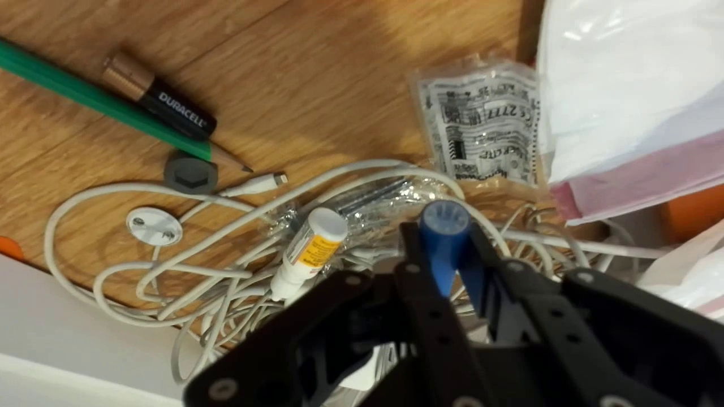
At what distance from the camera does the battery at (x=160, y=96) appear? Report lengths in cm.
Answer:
Approx. 18.0 cm.
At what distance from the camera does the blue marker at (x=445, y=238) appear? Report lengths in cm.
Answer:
Approx. 15.2 cm.
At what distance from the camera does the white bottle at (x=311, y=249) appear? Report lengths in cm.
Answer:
Approx. 25.0 cm.
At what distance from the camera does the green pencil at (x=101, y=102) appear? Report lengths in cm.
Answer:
Approx. 18.2 cm.
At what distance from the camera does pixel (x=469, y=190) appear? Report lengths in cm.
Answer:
Approx. 26.1 cm.
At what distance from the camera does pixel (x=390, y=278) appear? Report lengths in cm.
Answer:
Approx. 13.2 cm.
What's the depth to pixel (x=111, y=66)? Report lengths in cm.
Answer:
Approx. 16.9 cm.
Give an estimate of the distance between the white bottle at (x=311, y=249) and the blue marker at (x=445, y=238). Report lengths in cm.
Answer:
Approx. 11.6 cm.
